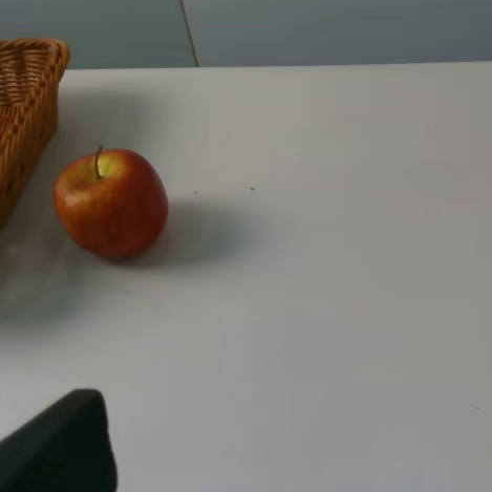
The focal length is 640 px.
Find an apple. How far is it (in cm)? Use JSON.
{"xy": [111, 201], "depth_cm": 47.1}
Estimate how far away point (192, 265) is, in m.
0.50
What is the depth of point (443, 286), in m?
0.47
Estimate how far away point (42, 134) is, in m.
0.59
